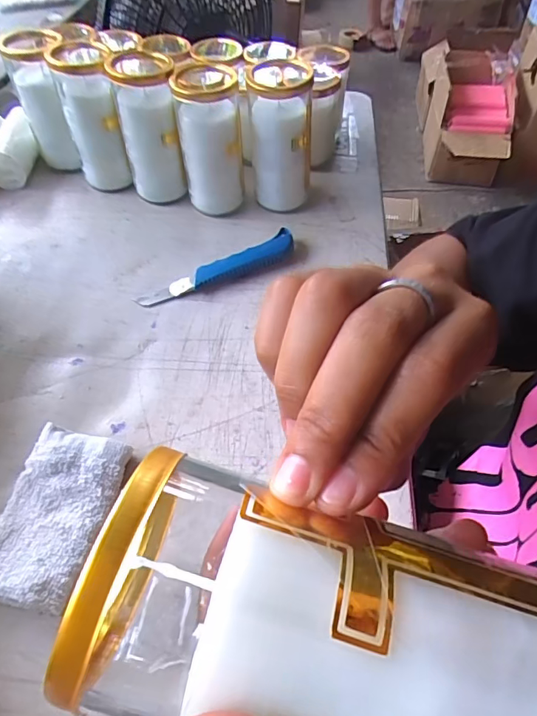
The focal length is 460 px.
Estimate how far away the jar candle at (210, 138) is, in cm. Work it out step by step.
Opposite edges: (197, 59), (224, 216)
Physical size ≈ 17.2 cm
Size in the image = √((224 - 197)² + (216 - 59)²) = 159 px
Depth = focal length × physical size / size in the image = 460 × 17.2 / 159 = 49.8 cm
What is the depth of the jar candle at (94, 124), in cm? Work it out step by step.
Opposite edges: (71, 40), (122, 190)
Physical size ≈ 18.4 cm
Size in the image = √((122 - 71)² + (190 - 40)²) = 158 px
Depth = focal length × physical size / size in the image = 460 × 18.4 / 158 = 53.6 cm
